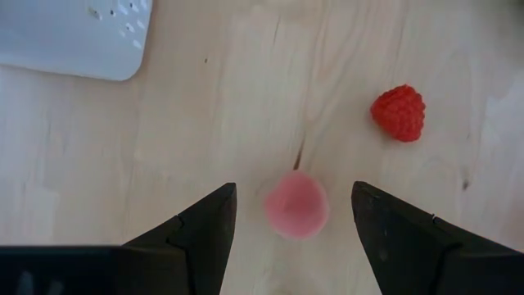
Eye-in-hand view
10 millimeters of clearance, enough for the red raspberry at (399, 113)? (Y/N) Answer: N
Depth comparison between the desk at (246, 98) and the pink ball at (296, 204): which is farther? Answer in a sentence. Answer: Comparing the pink ball at (296, 204) and the desk at (246, 98), the more distant object is the desk.
